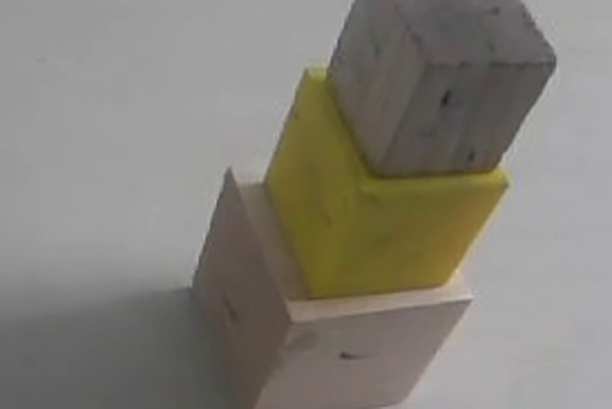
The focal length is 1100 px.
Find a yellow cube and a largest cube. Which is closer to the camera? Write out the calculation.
Yellow cube: pixel (367, 233), depth ≈ 38.3 cm
Largest cube: pixel (307, 358), depth ≈ 42.7 cm
Compare the depths: 38.3 < 42.7
Closer to the camera: yellow cube
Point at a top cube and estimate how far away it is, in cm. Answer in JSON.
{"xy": [441, 65], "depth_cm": 33.2}
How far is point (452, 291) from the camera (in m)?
0.430
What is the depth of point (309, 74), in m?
0.391
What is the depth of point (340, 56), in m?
0.376
